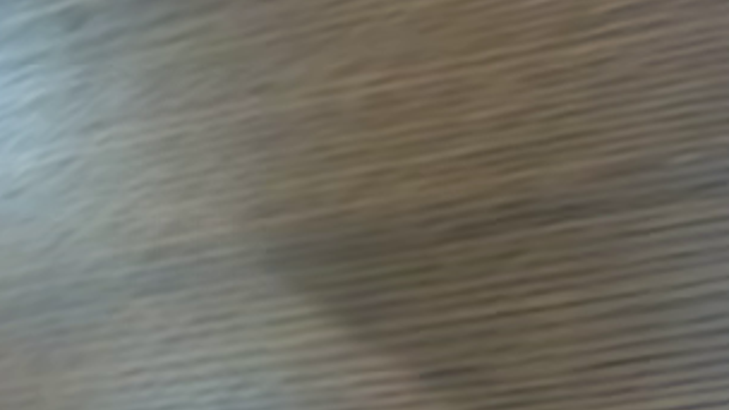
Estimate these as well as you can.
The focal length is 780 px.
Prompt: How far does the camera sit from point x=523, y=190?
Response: 14.3 cm

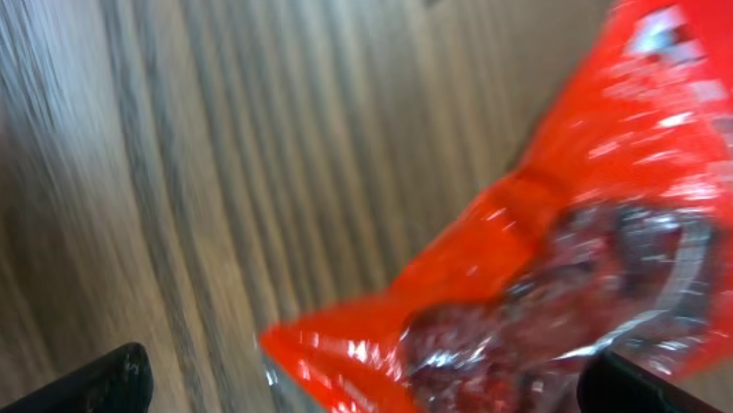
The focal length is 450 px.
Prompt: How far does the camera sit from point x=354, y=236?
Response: 13.1 cm

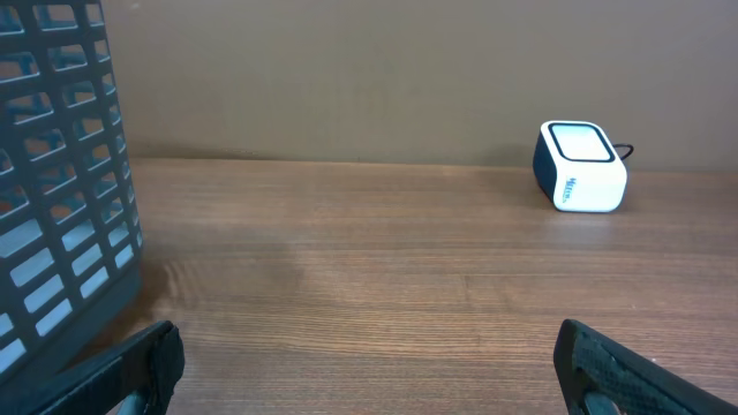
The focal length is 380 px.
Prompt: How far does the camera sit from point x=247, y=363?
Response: 28.8 cm

